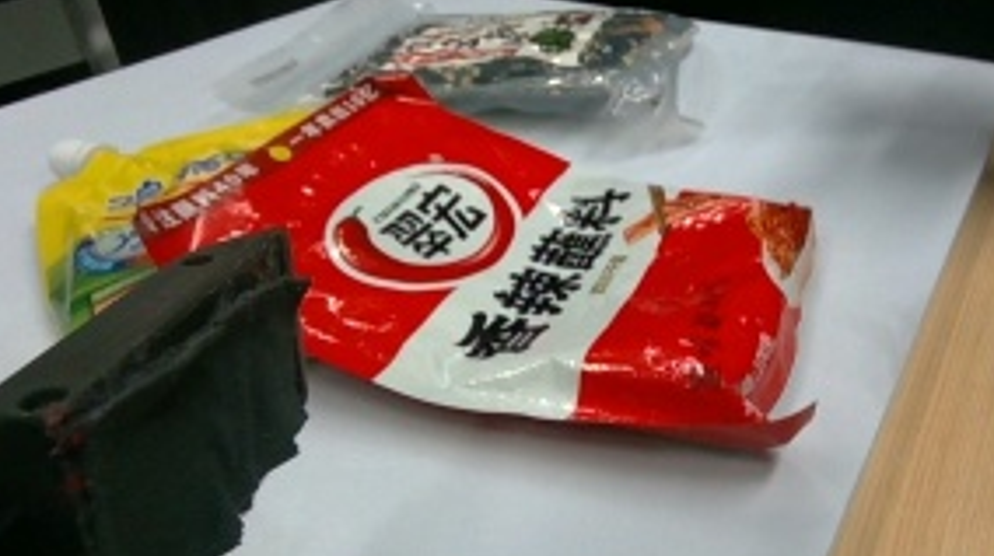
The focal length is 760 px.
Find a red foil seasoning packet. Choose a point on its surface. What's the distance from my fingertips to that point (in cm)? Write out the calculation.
Where the fingertips would meet: at (656, 288), depth ≈ 11.4 cm
Red foil seasoning packet: at (544, 291), depth ≈ 26.1 cm
Ahead = object depth - fingertip depth = 26.1 - 11.4 = 14.7 cm
Right of the fingertips ≈ -2.6 cm
Down from the fingertips ≈ 1.1 cm
Distance = √(ahead² + right² + down²) = √(14.7² + (-2.6)² + 1.1²) = 15.0 cm
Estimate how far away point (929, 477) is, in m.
0.232
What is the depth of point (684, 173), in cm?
35.3
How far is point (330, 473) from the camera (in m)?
0.211
